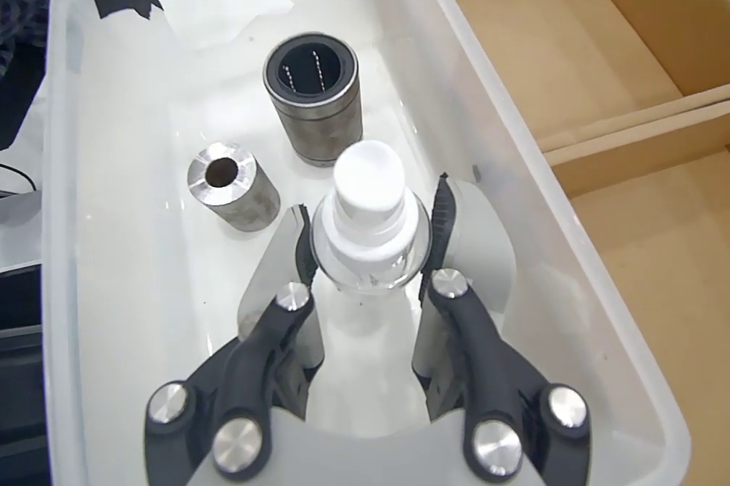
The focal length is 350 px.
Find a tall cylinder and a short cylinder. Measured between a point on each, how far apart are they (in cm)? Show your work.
Tall cylinder: pixel (314, 96), depth ≈ 17.8 cm
Short cylinder: pixel (232, 187), depth ≈ 18.3 cm
Offset in the image plane ≈ 6.4 cm
Depth offset = 18.3 - 17.8 = 0.5 cm
Total distance = √(offset in the image plane² + depth offset²) = √(6.4² + 0.5²) = 6.4 cm
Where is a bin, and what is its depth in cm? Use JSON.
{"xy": [59, 202], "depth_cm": 13.7}
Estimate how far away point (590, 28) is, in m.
0.28
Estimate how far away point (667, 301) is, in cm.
20.4
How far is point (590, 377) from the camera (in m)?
0.13
